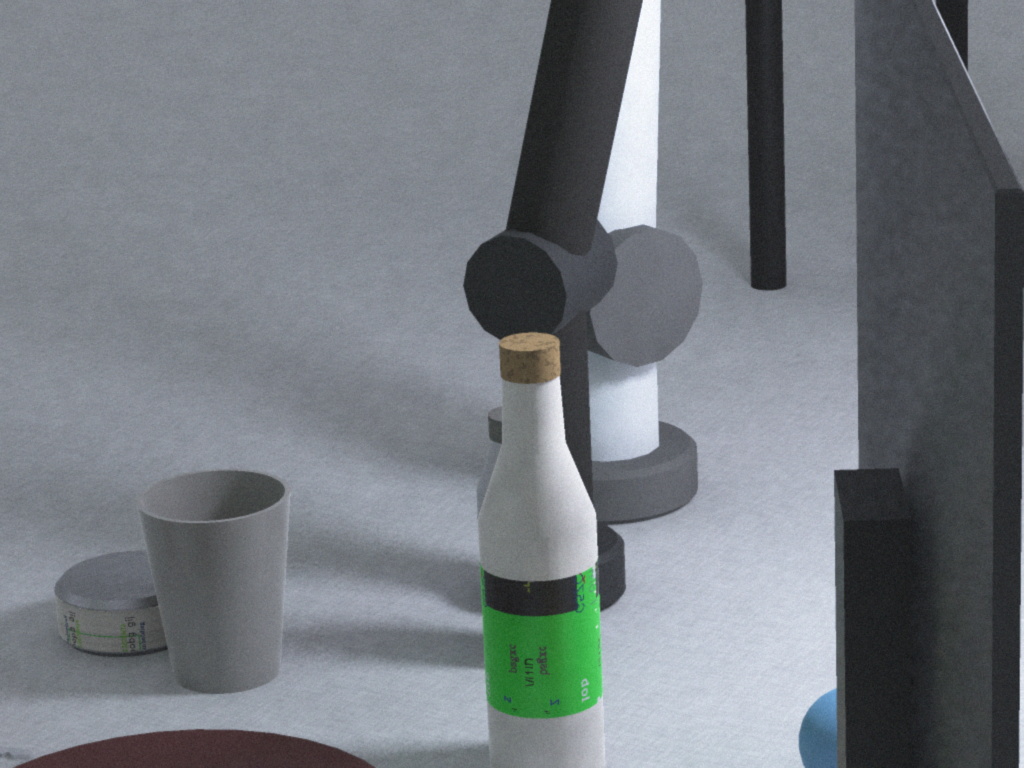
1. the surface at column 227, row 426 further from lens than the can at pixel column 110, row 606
Yes
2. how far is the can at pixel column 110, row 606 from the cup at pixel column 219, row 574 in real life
About 0.3 feet apart.
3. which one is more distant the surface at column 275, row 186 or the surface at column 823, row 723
The surface at column 275, row 186.
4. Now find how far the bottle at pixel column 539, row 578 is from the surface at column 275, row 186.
Around 4.2 feet, point to point.
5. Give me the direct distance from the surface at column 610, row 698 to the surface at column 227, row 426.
Just about 1.8 feet.
